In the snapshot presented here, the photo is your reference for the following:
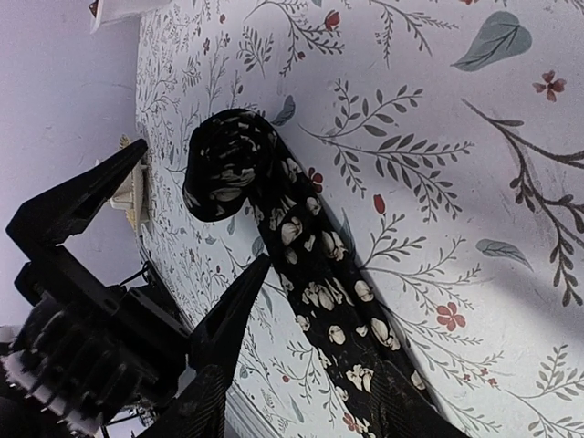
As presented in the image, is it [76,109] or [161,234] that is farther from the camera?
[76,109]

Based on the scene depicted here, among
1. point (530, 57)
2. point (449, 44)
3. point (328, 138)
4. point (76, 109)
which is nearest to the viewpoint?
point (530, 57)

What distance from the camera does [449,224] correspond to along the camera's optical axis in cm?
11.8

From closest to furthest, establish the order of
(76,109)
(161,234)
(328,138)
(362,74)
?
(362,74) < (328,138) < (161,234) < (76,109)

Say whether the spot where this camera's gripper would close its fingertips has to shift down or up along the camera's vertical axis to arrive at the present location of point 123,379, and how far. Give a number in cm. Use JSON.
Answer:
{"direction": "down", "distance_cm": 2.7}

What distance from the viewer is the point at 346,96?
14.9 cm

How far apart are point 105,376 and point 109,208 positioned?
0.66 metres

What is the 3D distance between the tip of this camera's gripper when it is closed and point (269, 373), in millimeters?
202

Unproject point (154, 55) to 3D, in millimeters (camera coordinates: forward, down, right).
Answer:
(426, -263, -225)

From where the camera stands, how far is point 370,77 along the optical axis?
0.444 ft

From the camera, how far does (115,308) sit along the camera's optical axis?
15.5cm

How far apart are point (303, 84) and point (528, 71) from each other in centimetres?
12.3

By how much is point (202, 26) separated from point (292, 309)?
0.28 meters

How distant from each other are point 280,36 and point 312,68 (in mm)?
42

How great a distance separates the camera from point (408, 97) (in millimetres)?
122

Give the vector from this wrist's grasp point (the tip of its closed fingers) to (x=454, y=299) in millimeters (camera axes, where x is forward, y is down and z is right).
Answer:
(26, -17, 68)

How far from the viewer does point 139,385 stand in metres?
0.13

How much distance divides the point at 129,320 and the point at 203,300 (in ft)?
0.75

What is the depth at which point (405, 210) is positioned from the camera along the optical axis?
134 mm

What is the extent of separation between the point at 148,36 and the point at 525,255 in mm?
605

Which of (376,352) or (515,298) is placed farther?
(376,352)

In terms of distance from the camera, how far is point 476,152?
4.05 inches

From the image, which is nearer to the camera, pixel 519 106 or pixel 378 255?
pixel 519 106

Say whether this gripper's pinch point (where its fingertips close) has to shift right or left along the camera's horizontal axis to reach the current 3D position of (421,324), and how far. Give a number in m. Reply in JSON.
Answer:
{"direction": "right", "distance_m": 0.060}

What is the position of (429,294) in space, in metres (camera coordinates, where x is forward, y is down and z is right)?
(0.130, 0.035, 0.062)

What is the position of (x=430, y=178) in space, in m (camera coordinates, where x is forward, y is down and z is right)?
(0.122, -0.016, 0.057)

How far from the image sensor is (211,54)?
261mm
